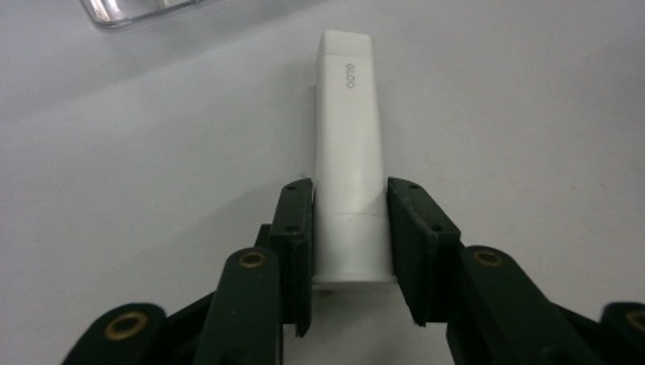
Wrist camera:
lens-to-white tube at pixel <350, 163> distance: 88 mm.
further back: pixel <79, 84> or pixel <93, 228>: Pixel <79, 84>.
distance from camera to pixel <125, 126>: 123 mm.
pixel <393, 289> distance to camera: 107 mm.
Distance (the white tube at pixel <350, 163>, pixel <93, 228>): 86 mm.
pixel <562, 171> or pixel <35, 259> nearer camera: Pixel <35, 259>.
